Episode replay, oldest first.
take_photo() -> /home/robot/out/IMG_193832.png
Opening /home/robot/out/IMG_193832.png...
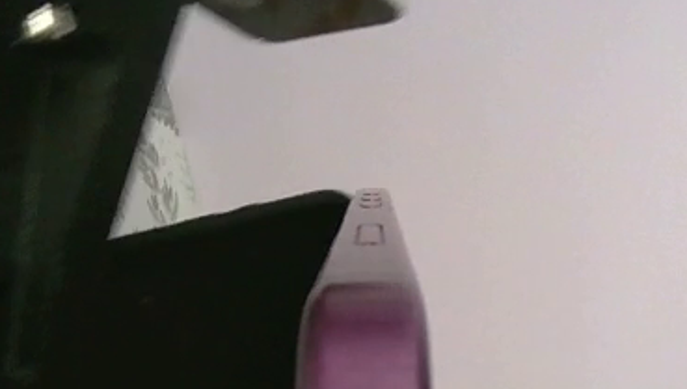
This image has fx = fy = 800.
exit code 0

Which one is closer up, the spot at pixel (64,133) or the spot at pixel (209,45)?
the spot at pixel (64,133)
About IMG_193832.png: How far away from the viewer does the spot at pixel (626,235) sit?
477 mm
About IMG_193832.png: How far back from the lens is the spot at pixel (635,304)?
472 mm
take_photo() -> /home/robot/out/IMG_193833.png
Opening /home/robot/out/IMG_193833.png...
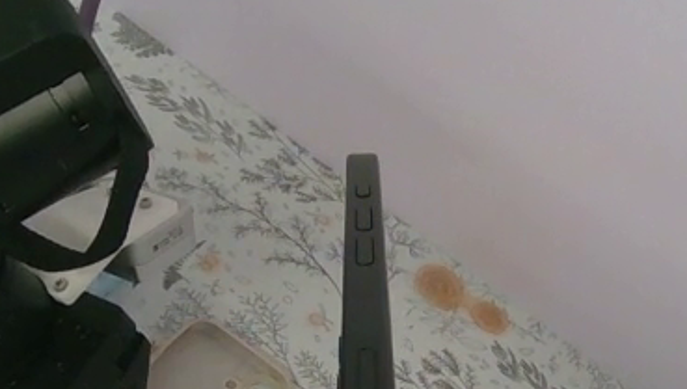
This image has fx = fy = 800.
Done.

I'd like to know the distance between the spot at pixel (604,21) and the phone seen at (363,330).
377 mm
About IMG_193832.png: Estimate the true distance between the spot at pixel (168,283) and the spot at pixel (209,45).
499 mm
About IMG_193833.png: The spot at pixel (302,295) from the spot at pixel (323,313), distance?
18 mm
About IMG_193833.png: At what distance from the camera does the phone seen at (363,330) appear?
120 mm
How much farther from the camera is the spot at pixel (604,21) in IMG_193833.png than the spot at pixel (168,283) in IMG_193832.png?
321 mm
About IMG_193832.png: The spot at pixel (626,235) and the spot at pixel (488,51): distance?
145 mm
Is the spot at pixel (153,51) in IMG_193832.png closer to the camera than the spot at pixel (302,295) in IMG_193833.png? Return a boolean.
true
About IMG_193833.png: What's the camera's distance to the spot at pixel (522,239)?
548 mm
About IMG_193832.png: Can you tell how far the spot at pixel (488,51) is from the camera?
520 mm
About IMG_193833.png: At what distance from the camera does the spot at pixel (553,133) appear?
498 mm
